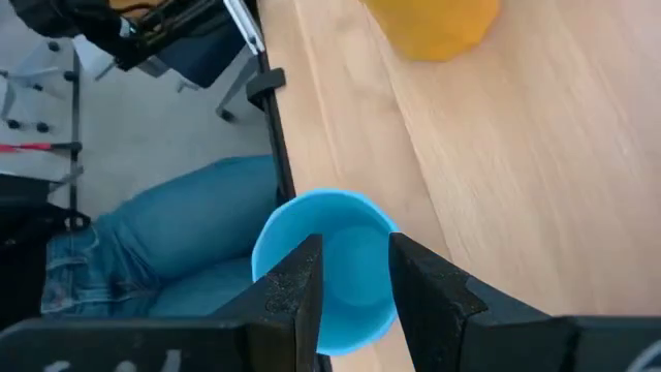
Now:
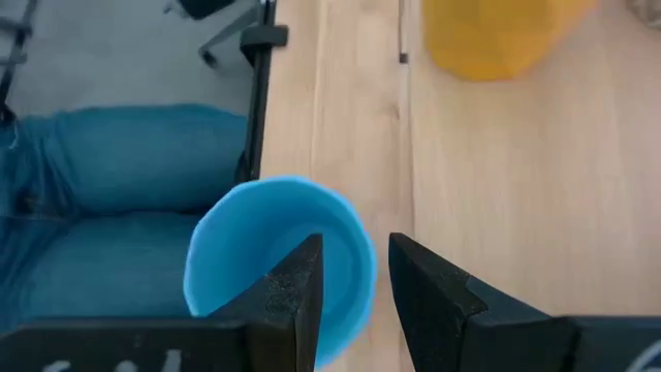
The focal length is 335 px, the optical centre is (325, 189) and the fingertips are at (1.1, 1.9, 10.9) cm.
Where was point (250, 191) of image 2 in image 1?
[287, 211]
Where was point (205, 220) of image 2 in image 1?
[257, 247]
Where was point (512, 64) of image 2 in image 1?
[469, 34]
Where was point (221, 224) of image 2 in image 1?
[272, 247]
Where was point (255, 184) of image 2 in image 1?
[289, 204]
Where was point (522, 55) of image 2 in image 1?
[473, 25]
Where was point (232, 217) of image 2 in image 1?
[279, 238]
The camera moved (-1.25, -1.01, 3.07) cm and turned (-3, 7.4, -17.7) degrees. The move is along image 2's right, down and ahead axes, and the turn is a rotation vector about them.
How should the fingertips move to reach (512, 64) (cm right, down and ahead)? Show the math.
In image 1: (469, 34)
Lens distortion: small
With the camera's turn undone = (469, 34) rotated by (3, -7.4, 17.7) degrees = (464, 65)
Disparity in x = 464 - 512 = -48 px
Pixels from centre = 464 - 325 = 139 px
Depth = (focal length * move right - pixels from centre * move ahead) / disparity = (335 * (-1.25) - 139 * 3.07) / (-48) = (-418.75 - 426.73) / (-48) = -845.48 / (-48) = 17.6 cm
Right of the camera: about 10.0 cm
Down from the camera: about -6.6 cm
From the fingertips = (right, down, depth) - fingertips = (10.0, -6.6, 17.6) - (1.1, 1.9, 10.9) = (8.9, -8.5, 6.7) cm
Would the fingertips close on that exact spot? no
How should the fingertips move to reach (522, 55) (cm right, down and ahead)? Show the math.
In image 1: (473, 25)
Lens distortion: small
With the camera's turn undone = (473, 25) rotated by (3, -7.4, 17.7) degrees = (470, 58)
Disparity in x = 470 - 522 = -52 px
Pixels from centre = 470 - 325 = 145 px
Depth = (focal length * move right - pixels from centre * move ahead) / disparity = (335 * (-1.25) - 145 * 3.07) / (-52) = (-418.75 - 445.15) / (-52) = -863.9 / (-52) = 16.6 cm
Right of the camera: about 9.9 cm
Down from the camera: about -6.7 cm
From the fingertips = (right, down, depth) - fingertips = (9.9, -6.7, 16.6) - (1.1, 1.9, 10.9) = (8.8, -8.6, 5.7) cm
Would the fingertips close on that exact spot? no
